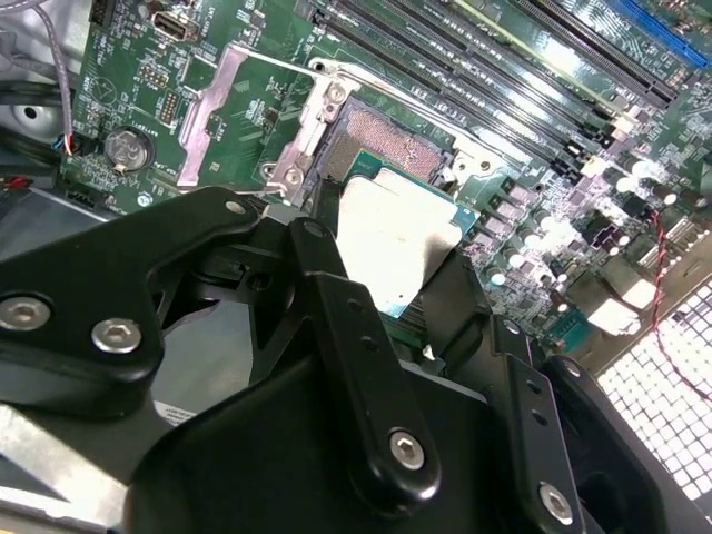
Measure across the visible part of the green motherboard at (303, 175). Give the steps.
Real span ≈ 33.2 cm
Opposite edges: (62, 175), (704, 175)
Apparent span = 704 - 62 = 642 px
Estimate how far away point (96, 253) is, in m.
0.075
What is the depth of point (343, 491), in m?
0.061
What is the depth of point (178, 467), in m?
0.055
